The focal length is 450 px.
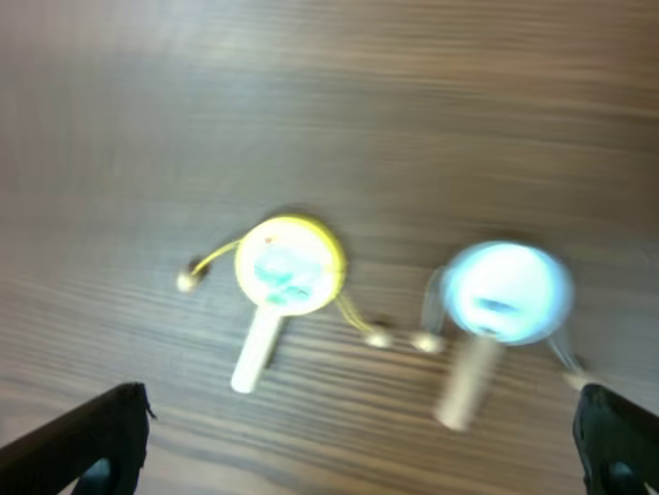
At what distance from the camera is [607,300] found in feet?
0.65

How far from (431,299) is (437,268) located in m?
0.02

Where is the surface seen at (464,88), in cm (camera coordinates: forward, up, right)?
(18.0, 6.6, 5.6)

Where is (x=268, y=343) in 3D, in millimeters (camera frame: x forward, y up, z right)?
(239, -51, -32)

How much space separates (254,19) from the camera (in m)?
0.19

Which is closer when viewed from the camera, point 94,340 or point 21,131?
point 21,131

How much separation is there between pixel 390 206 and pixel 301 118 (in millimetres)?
56

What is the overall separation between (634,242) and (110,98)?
0.25m

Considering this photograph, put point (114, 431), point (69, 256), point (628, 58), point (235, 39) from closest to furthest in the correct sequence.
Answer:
point (114, 431)
point (628, 58)
point (235, 39)
point (69, 256)

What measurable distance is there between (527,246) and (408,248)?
0.180 ft

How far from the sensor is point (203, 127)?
21.0 cm

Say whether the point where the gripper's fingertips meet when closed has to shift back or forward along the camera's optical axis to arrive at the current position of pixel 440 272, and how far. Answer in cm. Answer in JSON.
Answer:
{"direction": "forward", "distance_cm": 11.7}

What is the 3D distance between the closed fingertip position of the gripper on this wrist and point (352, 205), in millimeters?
126

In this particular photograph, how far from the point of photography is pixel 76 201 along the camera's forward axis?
24.0 cm

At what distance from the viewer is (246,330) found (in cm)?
24.8

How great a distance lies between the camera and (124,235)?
24.1cm

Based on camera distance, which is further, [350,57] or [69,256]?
[69,256]

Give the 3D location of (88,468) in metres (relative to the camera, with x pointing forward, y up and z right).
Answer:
(0.080, -0.038, -0.041)

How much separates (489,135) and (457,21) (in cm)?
4.7

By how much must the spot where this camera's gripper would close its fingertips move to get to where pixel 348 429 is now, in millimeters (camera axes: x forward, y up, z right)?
(165, -73, 4)

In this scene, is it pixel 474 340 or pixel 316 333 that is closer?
pixel 474 340

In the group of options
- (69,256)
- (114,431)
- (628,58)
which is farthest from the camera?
(69,256)

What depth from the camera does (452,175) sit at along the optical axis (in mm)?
194

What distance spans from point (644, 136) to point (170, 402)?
11.30 inches

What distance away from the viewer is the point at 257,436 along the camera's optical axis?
0.28 m

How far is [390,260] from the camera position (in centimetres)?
21.5

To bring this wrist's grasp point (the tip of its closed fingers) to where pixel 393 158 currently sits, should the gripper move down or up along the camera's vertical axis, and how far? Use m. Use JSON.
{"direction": "up", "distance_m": 0.073}
